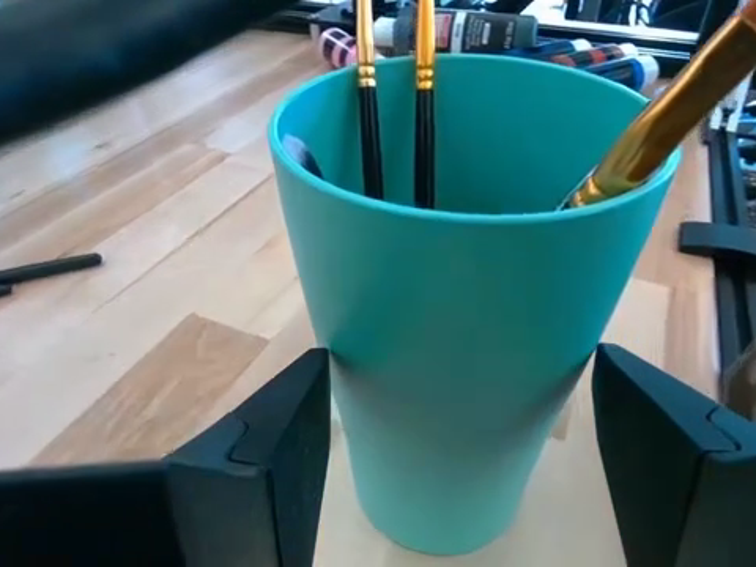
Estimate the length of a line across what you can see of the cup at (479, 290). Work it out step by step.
Actual span: about 6.5 cm
Edges: (314, 332), (639, 250)
Apparent span = sqrt((639 - 314)^2 + (332 - 250)^2) = 335 px
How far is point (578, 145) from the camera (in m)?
0.120
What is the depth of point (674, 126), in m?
0.077
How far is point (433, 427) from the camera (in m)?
0.108
